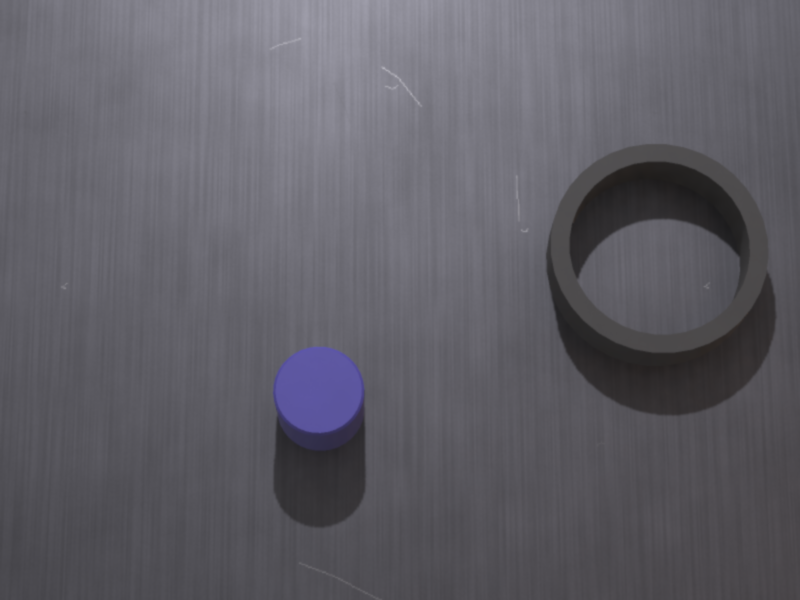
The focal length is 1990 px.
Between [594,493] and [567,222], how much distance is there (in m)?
0.11

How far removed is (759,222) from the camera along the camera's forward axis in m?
0.84

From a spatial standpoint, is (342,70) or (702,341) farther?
(342,70)

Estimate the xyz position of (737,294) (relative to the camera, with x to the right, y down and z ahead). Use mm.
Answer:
(141, -2, 830)

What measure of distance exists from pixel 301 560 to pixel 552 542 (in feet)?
0.34

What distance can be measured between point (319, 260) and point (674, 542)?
19.2 centimetres

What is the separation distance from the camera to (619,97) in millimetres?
878

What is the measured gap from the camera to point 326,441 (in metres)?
0.82

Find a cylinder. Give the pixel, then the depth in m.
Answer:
[319, 398], 0.806 m

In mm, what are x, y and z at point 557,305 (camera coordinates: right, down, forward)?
(67, 2, 851)

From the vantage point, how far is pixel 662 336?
2.706 ft

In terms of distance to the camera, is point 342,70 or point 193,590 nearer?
point 193,590

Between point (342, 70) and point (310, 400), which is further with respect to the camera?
point (342, 70)

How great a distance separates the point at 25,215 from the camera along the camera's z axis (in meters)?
0.86

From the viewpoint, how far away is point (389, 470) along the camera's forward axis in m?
0.83

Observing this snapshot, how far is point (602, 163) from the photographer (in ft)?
2.77

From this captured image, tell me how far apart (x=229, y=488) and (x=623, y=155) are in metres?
0.22

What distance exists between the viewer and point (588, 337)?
84.1 cm
